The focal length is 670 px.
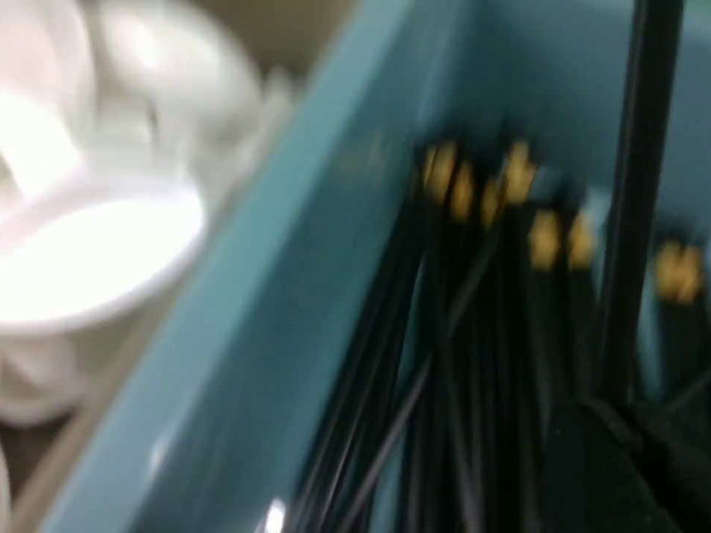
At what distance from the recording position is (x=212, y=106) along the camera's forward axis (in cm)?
22.1

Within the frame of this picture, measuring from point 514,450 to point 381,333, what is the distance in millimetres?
56

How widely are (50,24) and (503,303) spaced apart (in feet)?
0.567

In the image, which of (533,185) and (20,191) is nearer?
(20,191)

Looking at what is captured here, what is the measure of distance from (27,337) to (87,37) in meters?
0.102

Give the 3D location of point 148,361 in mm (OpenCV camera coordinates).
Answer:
(-39, 18, 128)

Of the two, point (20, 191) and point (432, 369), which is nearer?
point (20, 191)

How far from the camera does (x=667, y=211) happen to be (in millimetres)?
284

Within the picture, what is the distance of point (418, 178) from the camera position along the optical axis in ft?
0.854

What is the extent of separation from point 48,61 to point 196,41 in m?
0.045

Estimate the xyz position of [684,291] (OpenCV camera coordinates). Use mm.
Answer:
(123, 9, 252)

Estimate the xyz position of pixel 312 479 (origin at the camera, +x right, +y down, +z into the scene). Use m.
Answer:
(-0.013, 0.064, 0.200)

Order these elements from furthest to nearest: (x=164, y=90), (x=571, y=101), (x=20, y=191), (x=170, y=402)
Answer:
(x=571, y=101) → (x=164, y=90) → (x=20, y=191) → (x=170, y=402)

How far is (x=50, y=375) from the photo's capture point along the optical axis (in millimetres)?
170

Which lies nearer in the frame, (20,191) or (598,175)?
(20,191)

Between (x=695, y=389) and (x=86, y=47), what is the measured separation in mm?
225

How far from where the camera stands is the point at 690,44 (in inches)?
9.12

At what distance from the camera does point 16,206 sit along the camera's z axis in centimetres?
16.9

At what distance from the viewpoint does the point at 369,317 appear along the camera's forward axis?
229 millimetres

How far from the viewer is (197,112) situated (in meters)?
0.220

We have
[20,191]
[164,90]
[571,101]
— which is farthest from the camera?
[571,101]

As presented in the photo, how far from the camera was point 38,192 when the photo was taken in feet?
0.561

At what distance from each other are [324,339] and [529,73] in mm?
137
